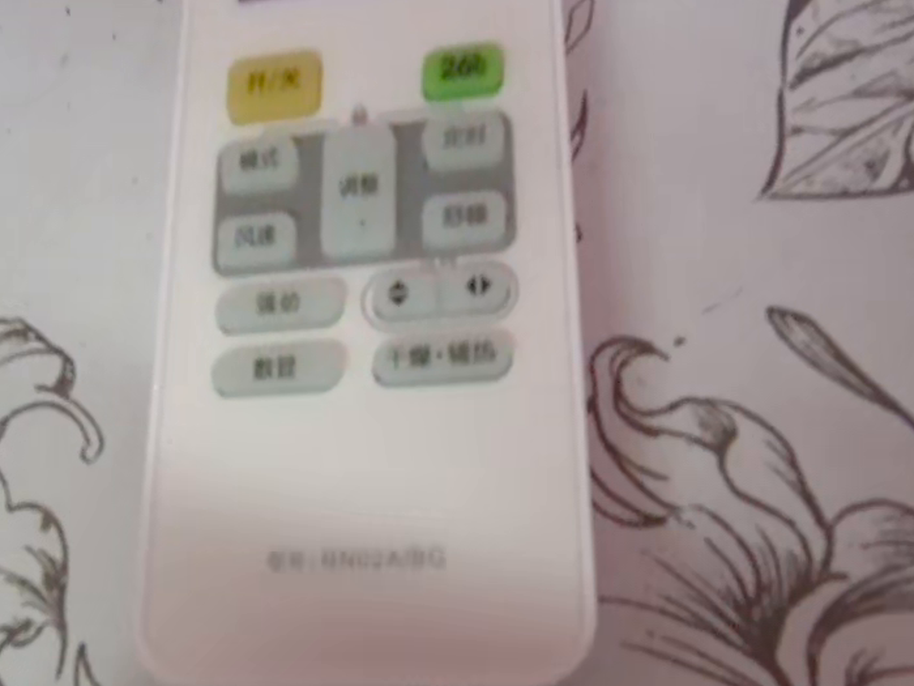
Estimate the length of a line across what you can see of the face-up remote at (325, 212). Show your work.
Physical span ≈ 5.4 cm
Opposite edges: (169, 215), (571, 209)
Apparent span = √((571 - 169)² + (215 - 209)²) = 402 px
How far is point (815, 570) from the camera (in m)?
0.109
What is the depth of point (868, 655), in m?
0.105
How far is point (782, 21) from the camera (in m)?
0.130
